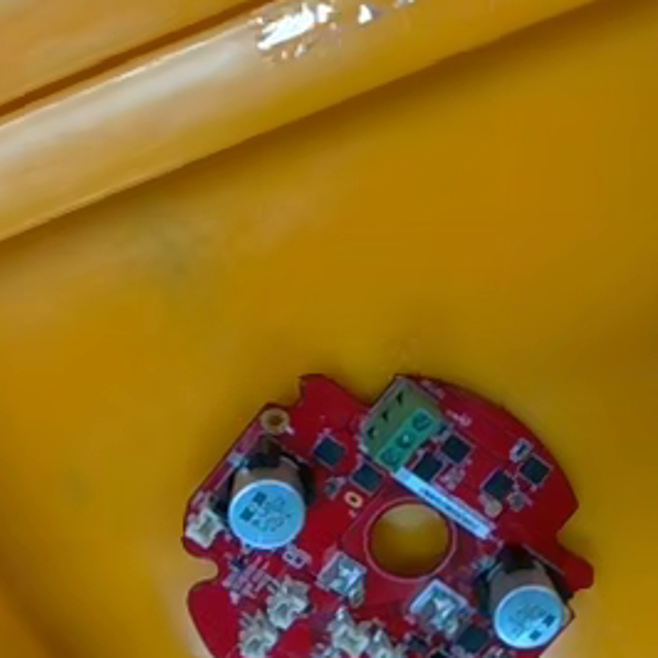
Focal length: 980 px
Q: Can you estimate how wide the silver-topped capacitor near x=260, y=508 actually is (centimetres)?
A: It's about 1.7 centimetres across.
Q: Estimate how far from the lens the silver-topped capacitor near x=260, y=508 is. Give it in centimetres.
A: 19.9 centimetres.
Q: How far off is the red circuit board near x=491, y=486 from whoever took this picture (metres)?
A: About 0.221 metres from the camera.
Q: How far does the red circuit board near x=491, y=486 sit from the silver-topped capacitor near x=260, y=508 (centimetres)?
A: Estimated: 5.3 centimetres.
